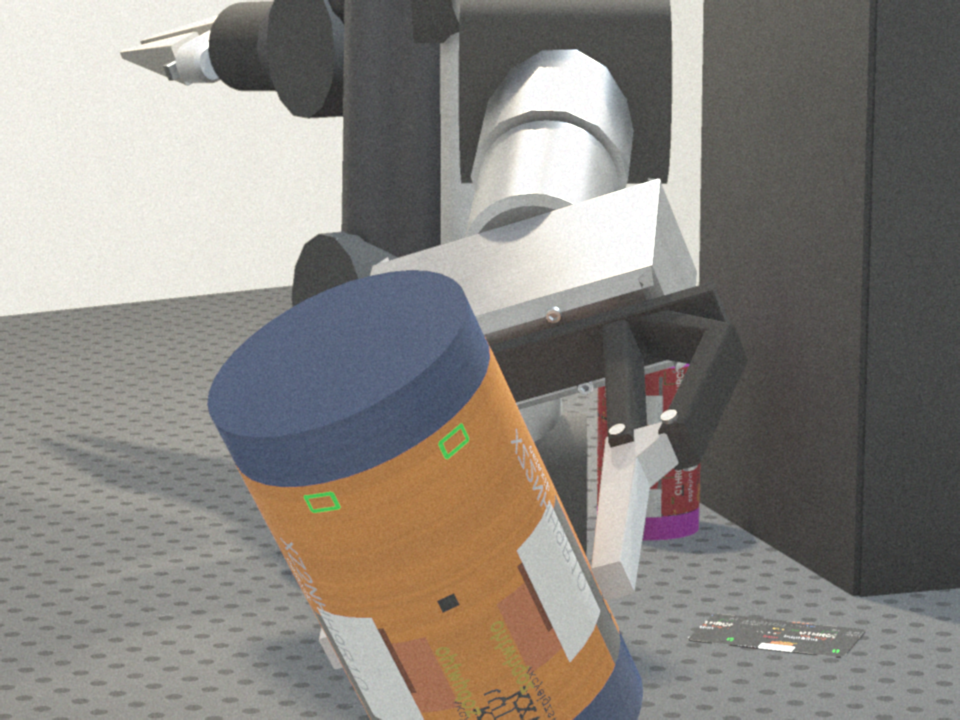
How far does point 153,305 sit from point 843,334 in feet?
3.687

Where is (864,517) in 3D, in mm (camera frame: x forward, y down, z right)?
(1439, 89, 218)

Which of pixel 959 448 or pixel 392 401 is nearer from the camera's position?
pixel 392 401

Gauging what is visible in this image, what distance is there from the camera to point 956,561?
146.2 centimetres

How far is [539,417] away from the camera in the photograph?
110.2 cm

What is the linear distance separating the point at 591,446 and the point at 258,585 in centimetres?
42.2

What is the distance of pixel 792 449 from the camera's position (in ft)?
4.981

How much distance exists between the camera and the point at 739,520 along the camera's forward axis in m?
1.603

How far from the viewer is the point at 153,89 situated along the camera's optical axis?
3.916 metres

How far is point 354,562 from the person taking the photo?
23.95 inches

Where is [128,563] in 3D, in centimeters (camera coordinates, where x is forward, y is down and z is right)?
(151.9, 12.2, -21.1)

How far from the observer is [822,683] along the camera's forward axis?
1.292 m

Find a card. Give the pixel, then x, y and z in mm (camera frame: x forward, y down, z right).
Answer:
(777, 635), at (1371, 149, 161)

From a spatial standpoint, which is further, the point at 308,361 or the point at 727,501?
the point at 727,501

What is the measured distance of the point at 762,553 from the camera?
154.1cm

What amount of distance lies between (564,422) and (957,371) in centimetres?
40.2

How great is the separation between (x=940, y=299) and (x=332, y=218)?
2755mm

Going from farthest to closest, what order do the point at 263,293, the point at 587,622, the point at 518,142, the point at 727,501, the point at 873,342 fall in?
1. the point at 263,293
2. the point at 727,501
3. the point at 873,342
4. the point at 518,142
5. the point at 587,622
